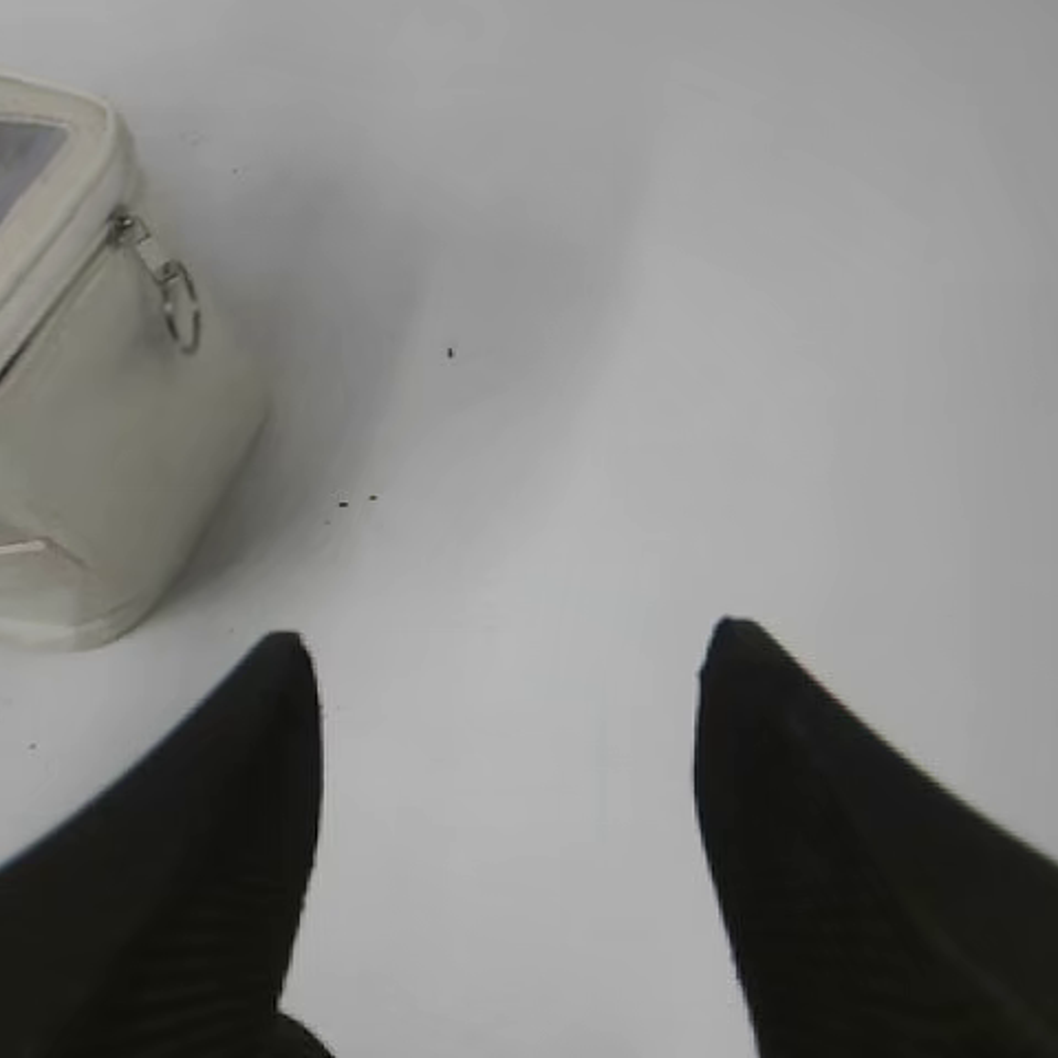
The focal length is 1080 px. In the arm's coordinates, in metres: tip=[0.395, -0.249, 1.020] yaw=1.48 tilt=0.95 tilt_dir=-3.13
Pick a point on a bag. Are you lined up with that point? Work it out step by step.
Bag: pixel (9, 422)
Going straight down, the gripper lands at: (611, 953)
Error right in the image ~ -0.146 m
Error up in the image ~ 0.124 m
Image right, in the arm's axes = (cos(yaw), sin(yaw)) = (cos(1.48), sin(1.48)) = (0.091, 0.996)
Image up, in the arm's axes = (-sin(yaw), cos(yaw)) = (-0.996, 0.091)
Move = error right * image right + error up * image up = -0.146 * (0.091, 0.996) + 0.124 * (-0.996, 0.091) = (-0.137, -0.134) m
Goal = tip + move = (0.395, -0.249) + (-0.137, -0.134) = (0.258, -0.383) m
Distance to move = sqrt((-0.137)**2 + (-0.134)**2) = 0.192 m
Lined up (within 0.02 m)? 0.192 >= 0.02, so no
